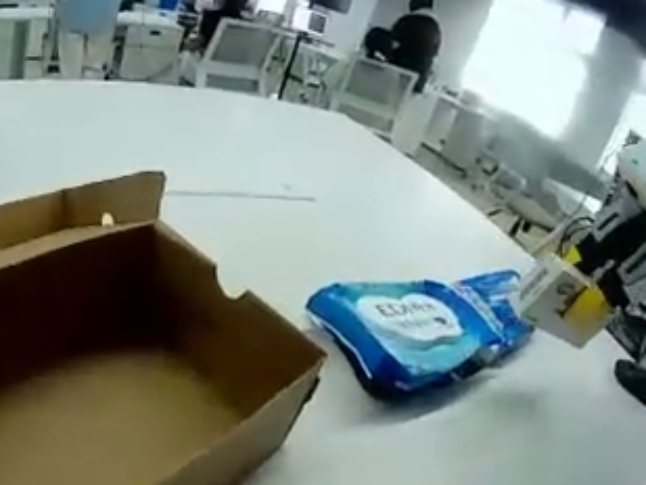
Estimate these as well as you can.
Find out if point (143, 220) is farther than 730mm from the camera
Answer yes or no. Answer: No
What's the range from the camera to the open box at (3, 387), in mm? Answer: Approximately 218mm.
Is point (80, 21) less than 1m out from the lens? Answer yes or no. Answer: No
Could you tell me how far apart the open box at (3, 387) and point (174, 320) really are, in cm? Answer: About 13cm, straight-line.
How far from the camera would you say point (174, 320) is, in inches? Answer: Roughly 12in.
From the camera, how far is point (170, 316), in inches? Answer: Maybe 12in.
